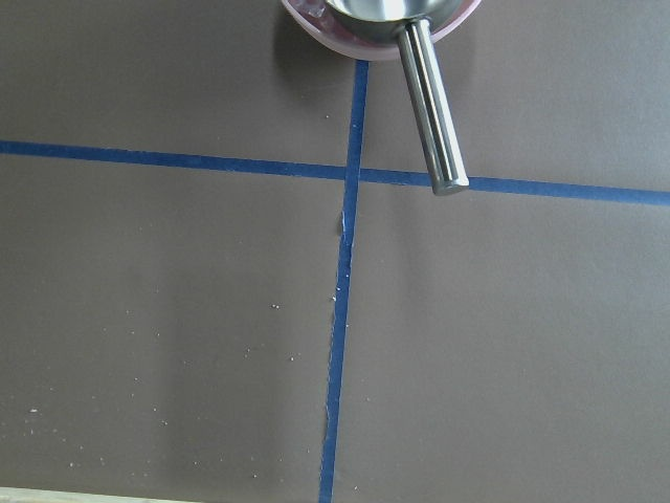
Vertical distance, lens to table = 14.4 inches
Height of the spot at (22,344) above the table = 0.0 inches
